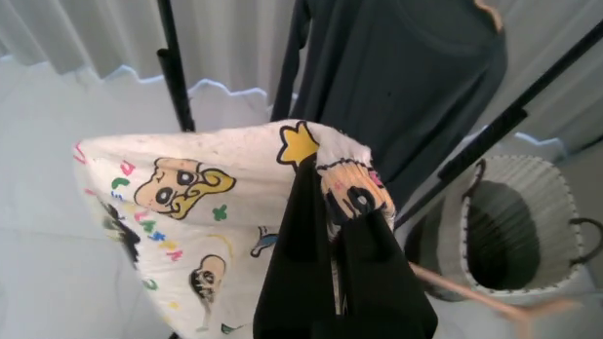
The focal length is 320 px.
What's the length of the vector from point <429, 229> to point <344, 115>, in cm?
58.8
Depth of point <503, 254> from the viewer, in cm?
114.3
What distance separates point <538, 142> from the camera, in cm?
169.5
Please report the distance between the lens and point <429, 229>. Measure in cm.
105.4
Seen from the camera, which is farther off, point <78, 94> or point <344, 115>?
point <78, 94>
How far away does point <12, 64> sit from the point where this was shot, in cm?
137.6
